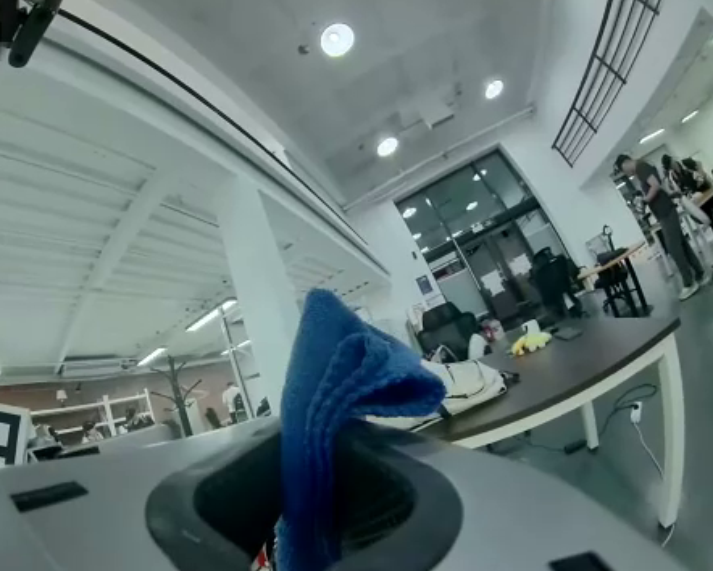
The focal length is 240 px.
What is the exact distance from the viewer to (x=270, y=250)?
4.562ft

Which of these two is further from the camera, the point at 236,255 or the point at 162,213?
the point at 162,213

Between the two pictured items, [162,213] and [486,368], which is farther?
[162,213]

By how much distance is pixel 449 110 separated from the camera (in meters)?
4.796

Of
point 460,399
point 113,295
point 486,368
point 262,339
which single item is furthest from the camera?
point 113,295

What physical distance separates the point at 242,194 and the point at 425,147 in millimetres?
6411

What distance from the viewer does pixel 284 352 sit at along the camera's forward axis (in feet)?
3.690

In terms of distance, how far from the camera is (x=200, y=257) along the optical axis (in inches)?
93.61

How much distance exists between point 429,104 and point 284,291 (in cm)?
599.5

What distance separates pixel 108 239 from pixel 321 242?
226.4cm

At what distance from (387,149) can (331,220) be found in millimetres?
3551

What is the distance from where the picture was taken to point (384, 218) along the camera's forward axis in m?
6.915

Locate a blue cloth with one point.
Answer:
[336,399]

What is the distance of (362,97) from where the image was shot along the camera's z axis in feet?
15.922

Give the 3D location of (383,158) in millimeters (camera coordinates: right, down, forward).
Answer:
(850, -3647, 6712)

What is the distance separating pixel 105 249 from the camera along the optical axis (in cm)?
145.4

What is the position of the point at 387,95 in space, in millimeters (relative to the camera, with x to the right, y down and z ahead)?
(889, -4430, 5012)

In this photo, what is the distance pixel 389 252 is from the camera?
22.195 ft
